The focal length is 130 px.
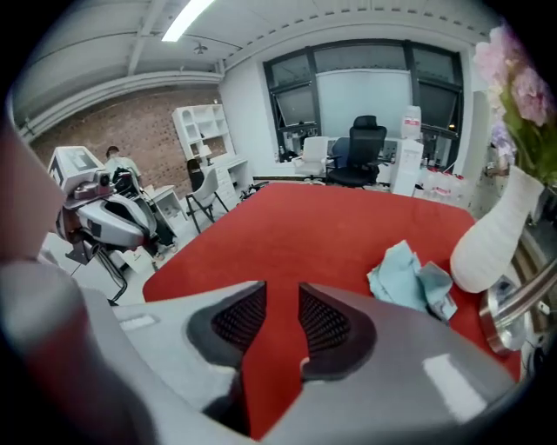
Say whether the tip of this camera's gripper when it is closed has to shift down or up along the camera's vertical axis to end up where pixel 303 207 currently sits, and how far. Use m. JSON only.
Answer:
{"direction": "up", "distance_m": 0.088}

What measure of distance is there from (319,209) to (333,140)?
2.52m

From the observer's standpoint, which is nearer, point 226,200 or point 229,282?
point 229,282

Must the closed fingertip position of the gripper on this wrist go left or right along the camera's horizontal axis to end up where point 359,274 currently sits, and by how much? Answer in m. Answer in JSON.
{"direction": "right", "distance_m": 0.137}

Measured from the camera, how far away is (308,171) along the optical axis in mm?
1993

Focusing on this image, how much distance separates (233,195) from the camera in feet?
8.32

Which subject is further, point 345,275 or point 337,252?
point 337,252

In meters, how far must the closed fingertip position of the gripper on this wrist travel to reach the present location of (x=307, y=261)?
0.14

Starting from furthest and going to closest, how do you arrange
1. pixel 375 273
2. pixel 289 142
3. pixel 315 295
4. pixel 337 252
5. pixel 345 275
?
pixel 289 142 > pixel 337 252 > pixel 345 275 > pixel 375 273 > pixel 315 295

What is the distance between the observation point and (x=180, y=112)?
4.958ft

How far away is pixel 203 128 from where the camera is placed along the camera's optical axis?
2.05 metres

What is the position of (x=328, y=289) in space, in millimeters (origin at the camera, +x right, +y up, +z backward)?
(34, -50, -84)

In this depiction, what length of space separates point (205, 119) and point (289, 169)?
1.99 meters

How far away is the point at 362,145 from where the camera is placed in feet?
4.61

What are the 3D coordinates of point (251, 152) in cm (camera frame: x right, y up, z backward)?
(-68.1, 152.2, -278.0)

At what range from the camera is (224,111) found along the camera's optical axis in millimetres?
2323

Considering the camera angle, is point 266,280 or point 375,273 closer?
point 375,273

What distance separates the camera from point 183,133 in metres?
1.73

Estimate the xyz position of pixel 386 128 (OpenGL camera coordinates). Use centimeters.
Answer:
(183.6, 158.2, -164.1)

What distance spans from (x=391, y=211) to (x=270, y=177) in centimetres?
293.5

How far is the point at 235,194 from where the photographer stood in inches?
101.13

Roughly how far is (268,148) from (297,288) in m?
2.90

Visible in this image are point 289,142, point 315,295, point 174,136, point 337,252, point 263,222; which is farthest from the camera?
point 289,142

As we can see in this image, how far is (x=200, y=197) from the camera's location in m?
1.36

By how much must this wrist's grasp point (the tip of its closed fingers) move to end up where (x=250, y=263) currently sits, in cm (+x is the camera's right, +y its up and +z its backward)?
(-5.3, -3.5, -14.1)

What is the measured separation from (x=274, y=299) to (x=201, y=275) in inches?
6.41

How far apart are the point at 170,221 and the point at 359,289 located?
2.41 meters
